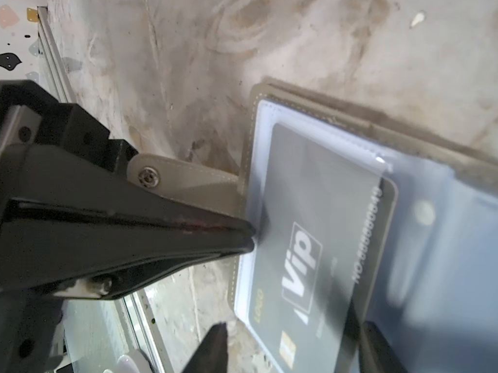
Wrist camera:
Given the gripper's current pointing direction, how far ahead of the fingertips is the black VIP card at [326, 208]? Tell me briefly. Approx. 2.0 cm.
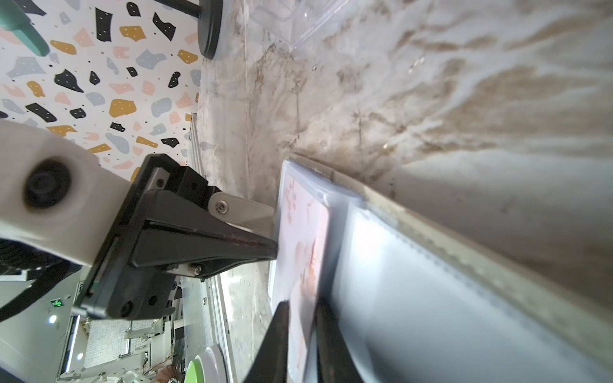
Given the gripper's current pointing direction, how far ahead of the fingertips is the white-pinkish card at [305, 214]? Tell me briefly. Approx. 1.9 cm.
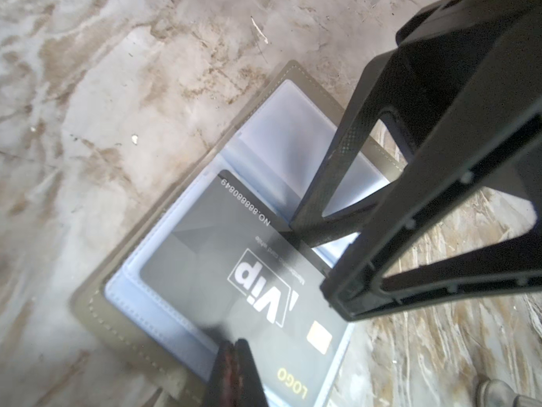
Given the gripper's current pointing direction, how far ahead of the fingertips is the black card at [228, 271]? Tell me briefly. Approx. 1.8 cm.
